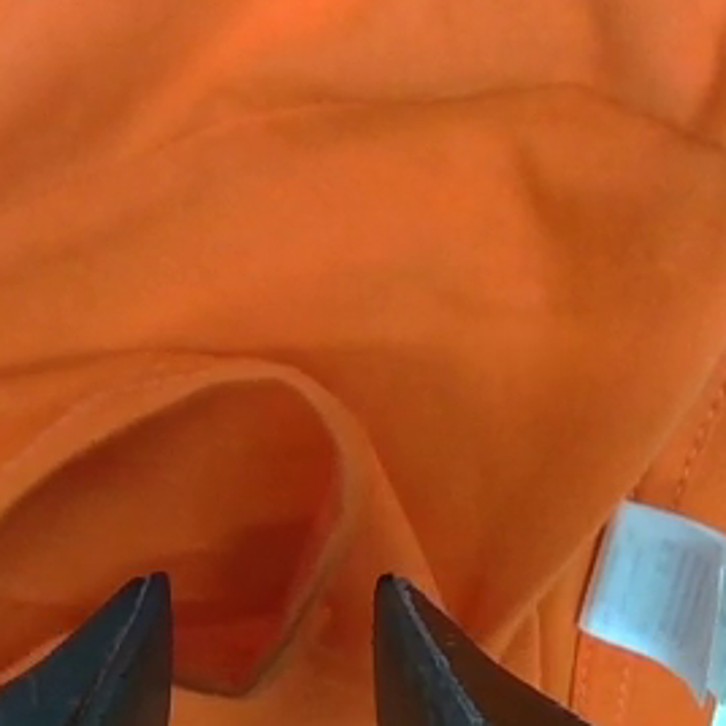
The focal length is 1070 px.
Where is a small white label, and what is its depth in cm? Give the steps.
Location: (670, 594)
Endpoints: (651, 659), (694, 522)
Apparent size = √((694 − 651)² + (659 − 522)²) = 144 px
Real size ≈ 2.5 cm
Depth = focal length × real size ÷ apparent size = 1070 × 2.5 ÷ 144 = 18.6 cm
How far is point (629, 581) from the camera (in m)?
0.18
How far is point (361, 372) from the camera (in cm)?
16.2
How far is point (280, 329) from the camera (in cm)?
15.9
